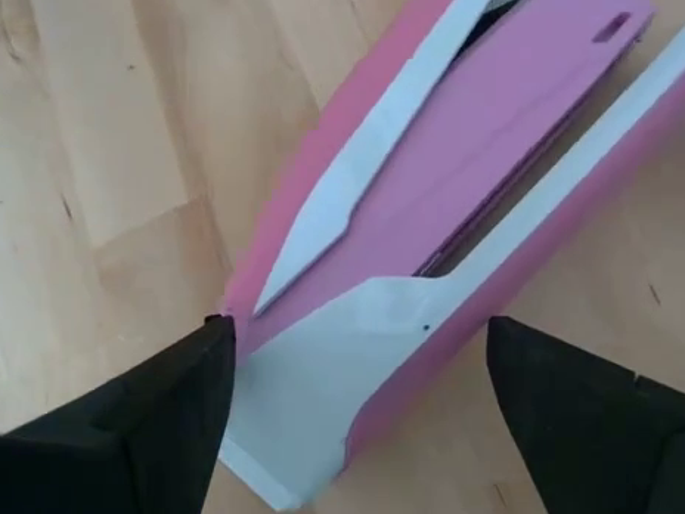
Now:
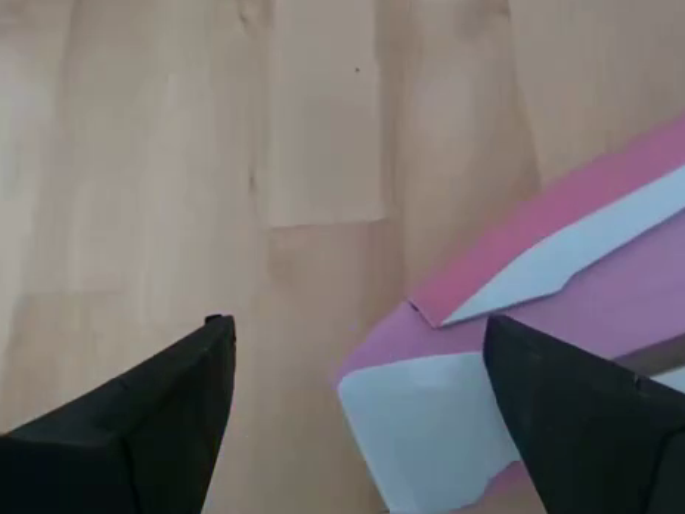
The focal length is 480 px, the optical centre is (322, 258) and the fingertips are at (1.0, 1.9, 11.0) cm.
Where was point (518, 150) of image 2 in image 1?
[293, 89]
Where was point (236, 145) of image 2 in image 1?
[43, 181]
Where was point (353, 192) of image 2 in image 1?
[157, 186]
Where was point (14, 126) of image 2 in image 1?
out of view
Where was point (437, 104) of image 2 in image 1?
[211, 73]
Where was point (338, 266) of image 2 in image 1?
[163, 259]
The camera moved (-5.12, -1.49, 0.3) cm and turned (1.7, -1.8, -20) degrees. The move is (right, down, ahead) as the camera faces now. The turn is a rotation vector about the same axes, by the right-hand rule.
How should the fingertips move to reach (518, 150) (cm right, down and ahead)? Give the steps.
Match in image 1: (293, 89)
Lens distortion: small
Without the rotation = (293, 89) rotated by (-1.7, 1.8, 20) degrees = (365, 107)
Parallax in x = 365 - 518 = -153 px
Pixels from centre = 365 - 322 = 43 px
Depth = (focal length * move right - pixels from centre * move ahead) / parallax = (480 * (-5.12) - 43 * 0.3) / (-153) = (-2457.6 - 12.9) / (-153) = -2470.5 / (-153) = 16.1 cm
Right of the camera = (x - centre x) * depth / focal length = (518 - 322) * 16.1 / 480 = 6.6 cm
Down from the camera = (y - centre y) * depth / focal length = (150 - 258) * 16.1 / 480 = -3.6 cm
Offset = (right, down, depth) - fingertips = (6.6, -3.6, 16.1) - (1.0, 1.9, 11.0) = (5.6, -5.5, 5.1) cm
Would closing now pinch that exact spot? no
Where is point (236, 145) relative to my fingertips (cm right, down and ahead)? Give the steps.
Match in image 1: (43, 181)
Lens distortion: small
Without the rotation = (43, 181) rotated by (-1.7, 1.8, 20) degrees = (104, 110)
Parallax in x = 104 - 236 = -132 px
Pixels from centre = 104 - 322 = -218 px
Depth = (focal length * move right - pixels from centre * move ahead) / parallax = (480 * (-5.12) - (-218) * 0.3) / (-132) = (-2457.6 - (-65.4)) / (-132) = -2392.2 / (-132) = 18.1 cm
Right of the camera = (x - centre x) * depth / focal length = (236 - 322) * 18.1 / 480 = -3.2 cm
Down from the camera = (y - centre y) * depth / focal length = (145 - 258) * 18.1 / 480 = -4.3 cm
Offset = (right, down, depth) - fingertips = (-3.2, -4.3, 18.1) - (1.0, 1.9, 11.0) = (-4.2, -6.2, 7.1) cm
Would closing now pinch that exact spot? no
